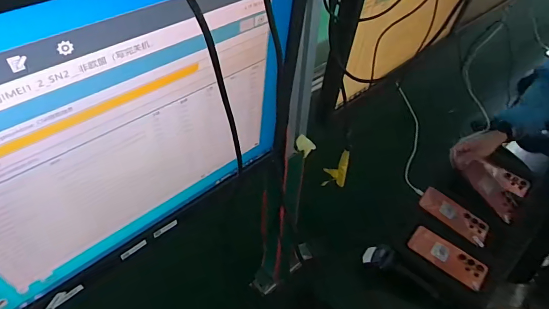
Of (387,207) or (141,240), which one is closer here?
(141,240)

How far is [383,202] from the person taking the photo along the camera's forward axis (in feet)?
2.725

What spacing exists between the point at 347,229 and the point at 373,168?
154 millimetres

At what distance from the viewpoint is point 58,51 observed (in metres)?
0.218

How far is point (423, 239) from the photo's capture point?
814mm

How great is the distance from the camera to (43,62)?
215mm

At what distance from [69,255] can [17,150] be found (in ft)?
0.496

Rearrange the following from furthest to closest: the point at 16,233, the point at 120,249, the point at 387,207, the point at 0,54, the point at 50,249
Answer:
the point at 387,207, the point at 120,249, the point at 50,249, the point at 16,233, the point at 0,54

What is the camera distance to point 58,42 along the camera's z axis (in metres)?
0.215

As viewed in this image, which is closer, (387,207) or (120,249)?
(120,249)

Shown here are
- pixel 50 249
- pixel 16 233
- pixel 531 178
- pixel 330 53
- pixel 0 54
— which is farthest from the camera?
pixel 531 178

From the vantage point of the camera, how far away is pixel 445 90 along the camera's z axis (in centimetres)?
93.9

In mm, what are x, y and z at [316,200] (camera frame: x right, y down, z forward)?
(100, 111, 864)

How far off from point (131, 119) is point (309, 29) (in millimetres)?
220

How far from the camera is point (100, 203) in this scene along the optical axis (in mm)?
343

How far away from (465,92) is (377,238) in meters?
0.439

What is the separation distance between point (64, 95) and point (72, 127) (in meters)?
0.031

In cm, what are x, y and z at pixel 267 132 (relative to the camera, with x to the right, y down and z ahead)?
(-0.9, -2.9, 46.8)

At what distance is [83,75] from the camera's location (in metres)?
0.237

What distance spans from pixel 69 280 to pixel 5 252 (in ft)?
0.286

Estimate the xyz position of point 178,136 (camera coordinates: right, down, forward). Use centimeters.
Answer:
(-9.1, -1.7, 34.2)

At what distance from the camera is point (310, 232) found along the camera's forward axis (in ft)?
2.825

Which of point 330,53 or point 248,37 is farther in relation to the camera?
point 330,53
